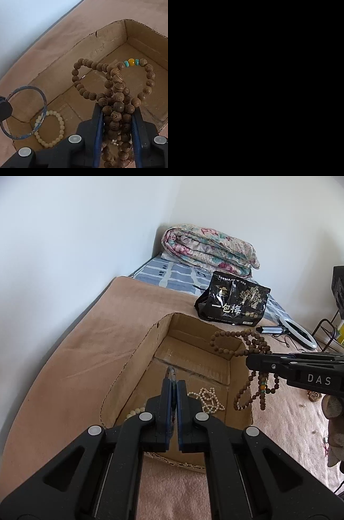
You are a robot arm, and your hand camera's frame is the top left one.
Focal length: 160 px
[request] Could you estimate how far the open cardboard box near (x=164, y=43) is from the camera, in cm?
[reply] 22.3 cm.
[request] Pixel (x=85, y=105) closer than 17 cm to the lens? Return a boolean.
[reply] false
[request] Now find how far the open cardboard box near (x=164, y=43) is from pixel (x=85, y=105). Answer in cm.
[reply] About 16.0 cm, straight-line.
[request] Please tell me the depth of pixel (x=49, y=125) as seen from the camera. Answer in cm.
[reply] 26.5 cm or so.
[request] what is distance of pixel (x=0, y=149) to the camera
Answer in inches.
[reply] About 11.1 in.
